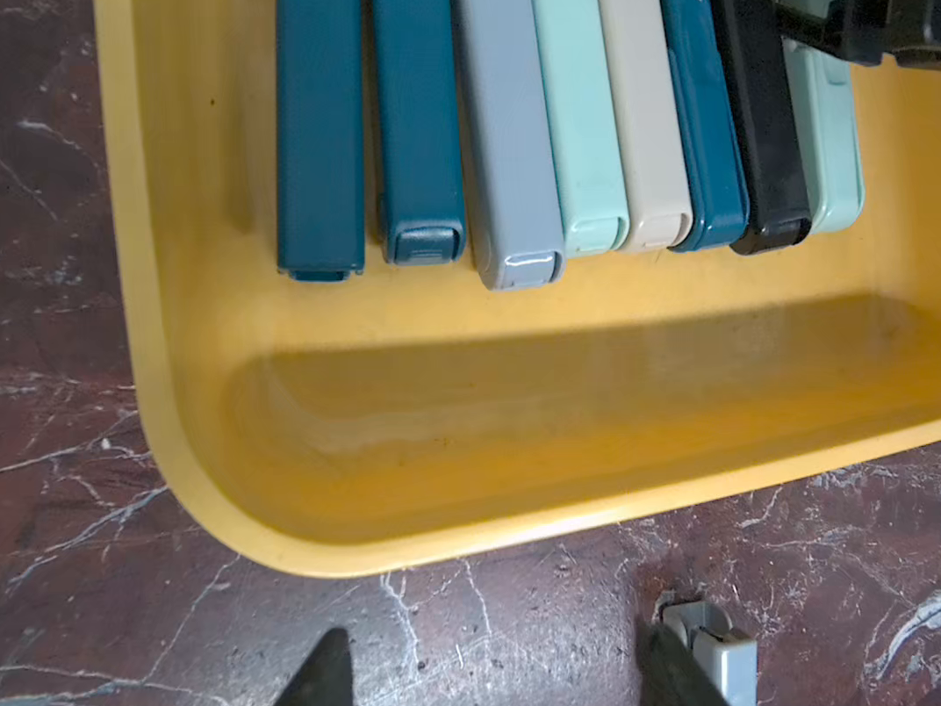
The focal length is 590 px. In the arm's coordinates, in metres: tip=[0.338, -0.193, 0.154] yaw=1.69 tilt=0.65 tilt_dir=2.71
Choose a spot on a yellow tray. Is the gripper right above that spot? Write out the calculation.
Yellow tray: at (395, 419)
Going straight down, the gripper lands at: (404, 539)
Error right in the image: about 0.011 m
Error up in the image: about 0.025 m
Image right, in the arm's axes = (cos(yaw), sin(yaw)) = (cos(1.69), sin(1.69)) = (-0.119, 0.993)
Image up, in the arm's axes = (-sin(yaw), cos(yaw)) = (-0.993, -0.119)
Move = error right * image right + error up * image up = 0.011 * (-0.119, 0.993) + 0.025 * (-0.993, -0.119) = (-0.026, 0.008) m
Target = tip + move = (0.338, -0.193) + (-0.026, 0.008) = (0.312, -0.185) m
Length of the move = sqrt((-0.026)^2 + 0.008^2) = 0.027 m
Lined up (within 0.02 m)? 0.027 >= 0.02, so no
